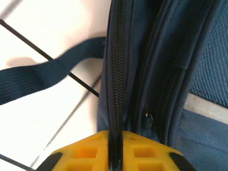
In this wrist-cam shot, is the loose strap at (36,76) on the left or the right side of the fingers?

left

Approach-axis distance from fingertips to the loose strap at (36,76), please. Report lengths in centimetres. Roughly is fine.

5

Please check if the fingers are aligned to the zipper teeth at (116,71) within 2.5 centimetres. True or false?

false

